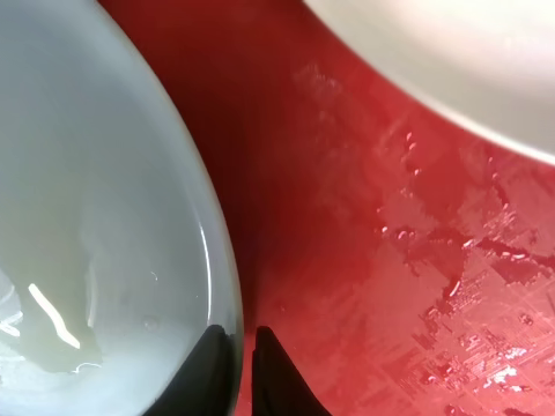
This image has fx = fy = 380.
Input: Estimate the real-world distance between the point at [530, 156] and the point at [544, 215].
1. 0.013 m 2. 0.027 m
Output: 1
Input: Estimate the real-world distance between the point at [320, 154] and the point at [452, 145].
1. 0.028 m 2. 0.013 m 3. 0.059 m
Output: 1
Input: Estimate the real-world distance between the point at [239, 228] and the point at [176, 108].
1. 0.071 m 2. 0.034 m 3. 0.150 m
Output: 2
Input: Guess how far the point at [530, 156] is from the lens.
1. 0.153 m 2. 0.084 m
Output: 2
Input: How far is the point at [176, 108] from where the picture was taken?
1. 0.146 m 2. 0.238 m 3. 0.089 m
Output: 3
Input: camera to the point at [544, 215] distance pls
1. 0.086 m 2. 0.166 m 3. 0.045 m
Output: 1
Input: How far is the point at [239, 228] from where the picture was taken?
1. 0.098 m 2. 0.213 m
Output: 1
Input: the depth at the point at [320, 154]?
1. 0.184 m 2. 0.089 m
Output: 2
